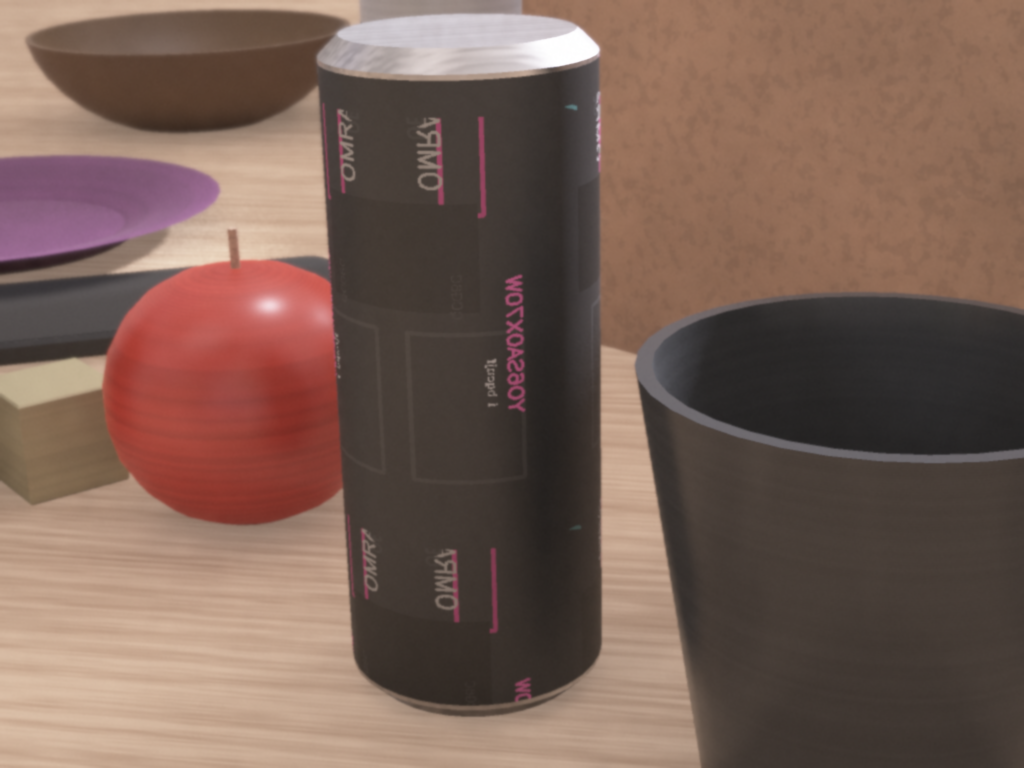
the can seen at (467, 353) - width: 5 centimetres
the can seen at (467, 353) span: 14 centimetres
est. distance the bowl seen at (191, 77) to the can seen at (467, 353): 59 centimetres
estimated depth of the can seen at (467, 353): 31 centimetres
